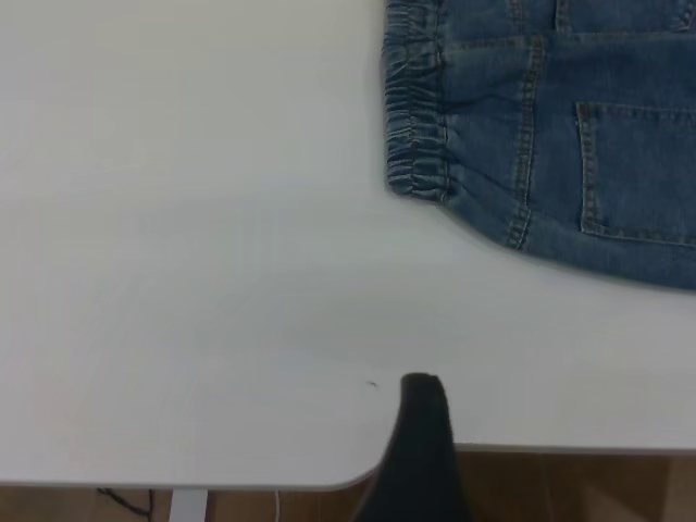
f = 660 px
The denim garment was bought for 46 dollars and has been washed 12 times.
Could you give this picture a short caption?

A blue denim garment with an elastic waist lies at the corner of a white tabletop.

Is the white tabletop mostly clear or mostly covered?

Mostly clear

So how much further back is the waistband near (415, 121) than the spot at (240, 406), then in centimetres?

9.0

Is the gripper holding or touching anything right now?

No, nothing visible

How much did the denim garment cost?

46 dollars

